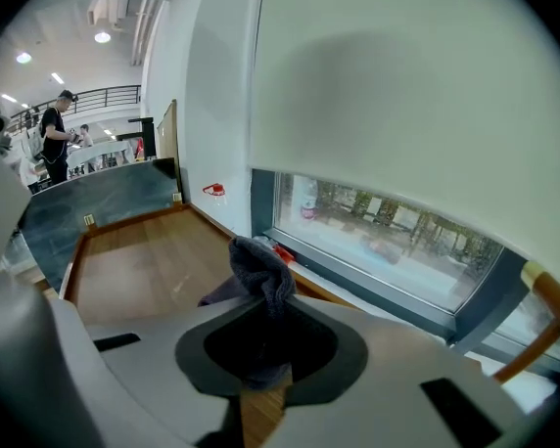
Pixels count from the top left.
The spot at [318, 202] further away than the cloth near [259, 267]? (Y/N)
Y
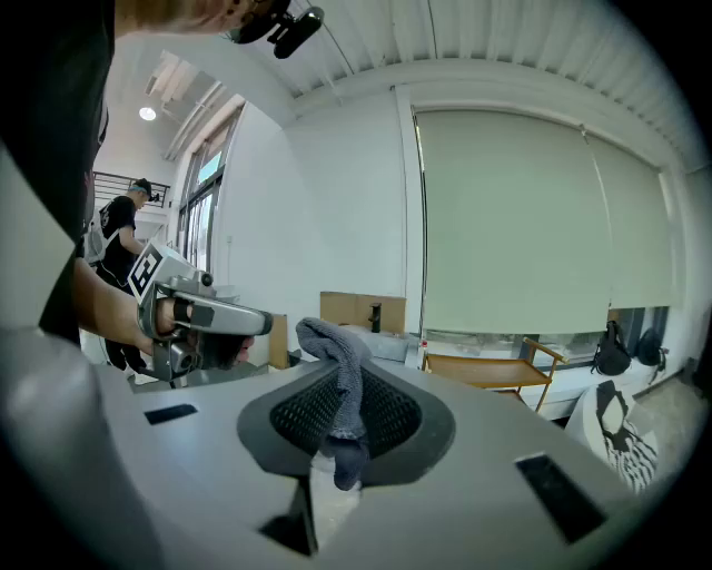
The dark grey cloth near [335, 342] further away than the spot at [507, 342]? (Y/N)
N
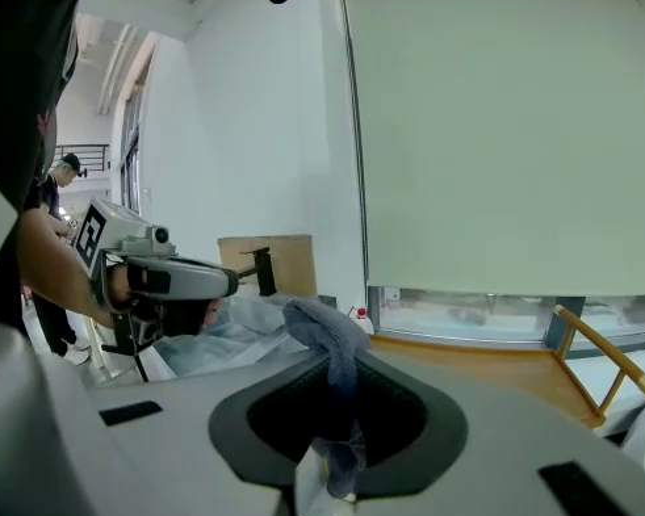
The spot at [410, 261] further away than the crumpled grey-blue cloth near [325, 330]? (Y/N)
Y
